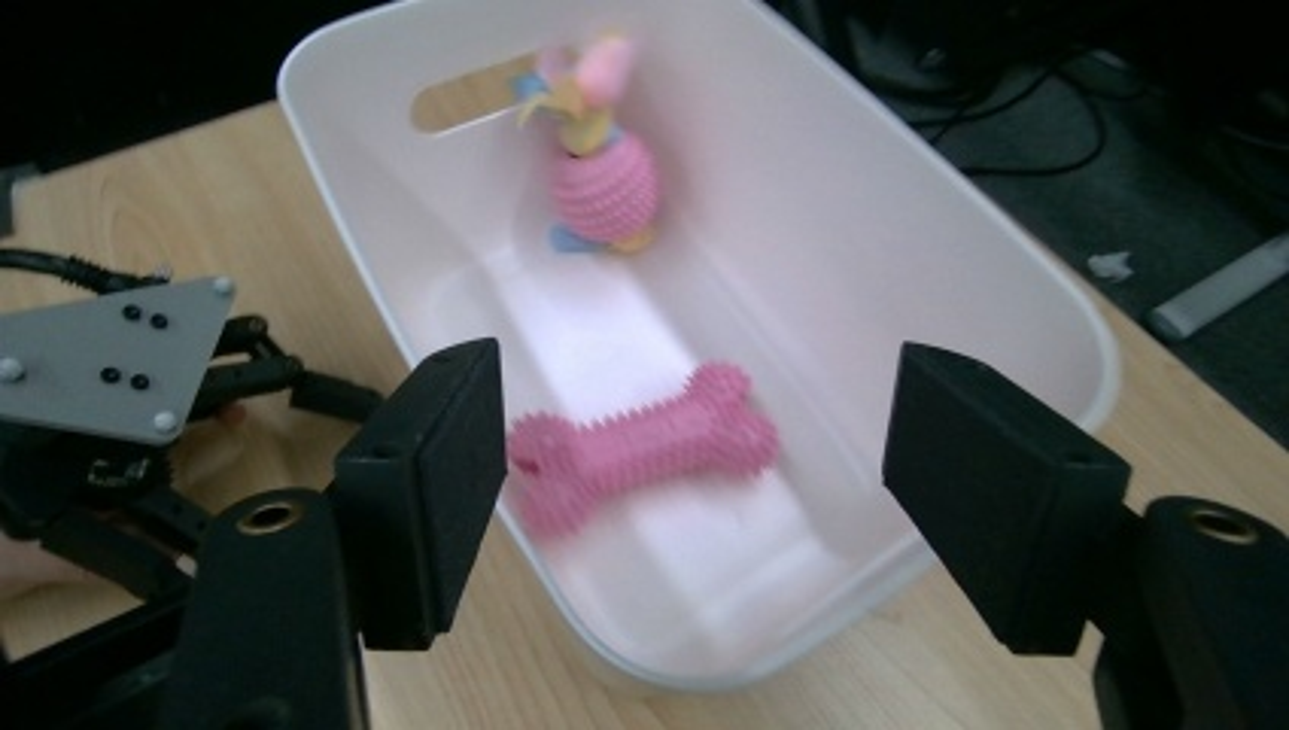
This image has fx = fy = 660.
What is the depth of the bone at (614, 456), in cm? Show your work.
Actual size ≈ 11.1 cm
Edge pixels: (515, 485), (763, 413)
Size in pixels = √((763 − 515)² + (485 − 413)²) = 258 px
Depth = focal length × actual size ÷ size in pixels = 660 × 11.1 ÷ 258 = 28.4 cm
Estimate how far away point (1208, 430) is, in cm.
35.0
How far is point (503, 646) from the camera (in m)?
0.275
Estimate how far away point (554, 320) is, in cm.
35.0
